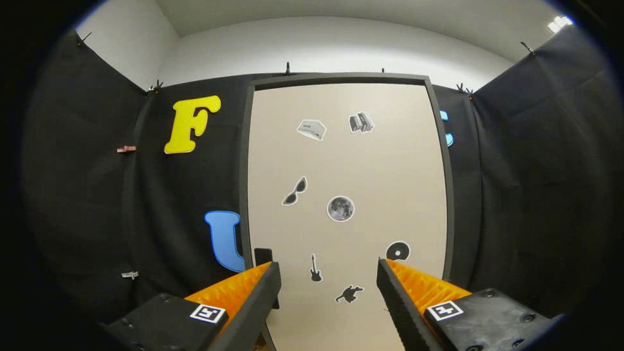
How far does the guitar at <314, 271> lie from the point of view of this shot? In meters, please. 0.324
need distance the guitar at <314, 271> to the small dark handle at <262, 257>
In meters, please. 0.093
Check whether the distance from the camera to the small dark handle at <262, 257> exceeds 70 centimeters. nope
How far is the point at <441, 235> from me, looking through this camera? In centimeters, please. 30.7
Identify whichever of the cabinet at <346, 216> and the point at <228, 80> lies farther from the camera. point at <228, 80>
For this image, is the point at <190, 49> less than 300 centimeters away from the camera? yep
